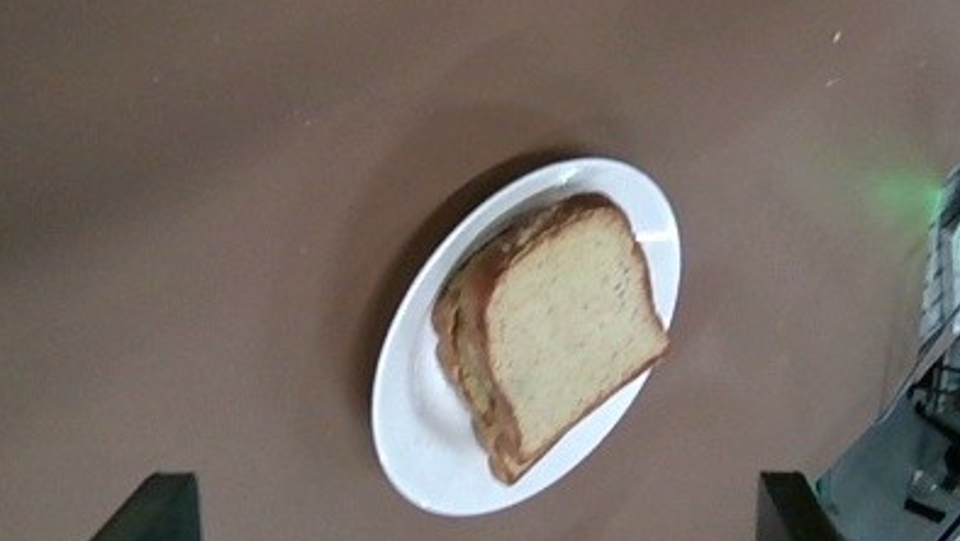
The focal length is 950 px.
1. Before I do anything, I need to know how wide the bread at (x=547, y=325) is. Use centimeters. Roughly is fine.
That'd be about 13 cm.
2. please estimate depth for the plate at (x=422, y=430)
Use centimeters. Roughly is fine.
I'd estimate 53 cm.
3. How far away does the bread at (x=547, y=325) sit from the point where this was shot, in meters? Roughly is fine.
Depth: 0.50 m.
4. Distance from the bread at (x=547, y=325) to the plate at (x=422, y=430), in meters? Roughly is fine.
roughly 0.10 m
